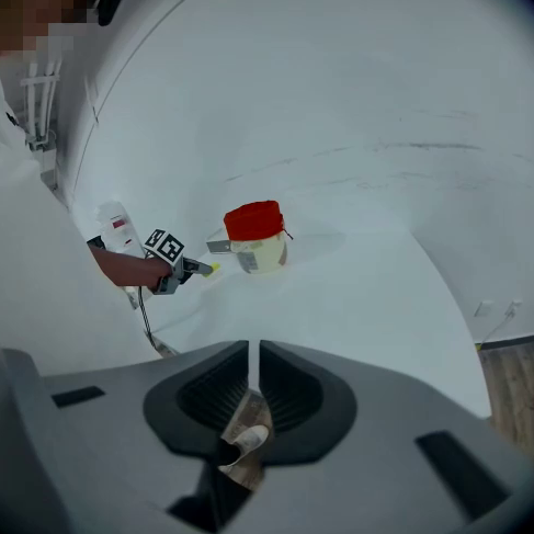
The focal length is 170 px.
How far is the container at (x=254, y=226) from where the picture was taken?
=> 45.9 centimetres
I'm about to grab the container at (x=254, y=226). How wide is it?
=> 16.7 centimetres
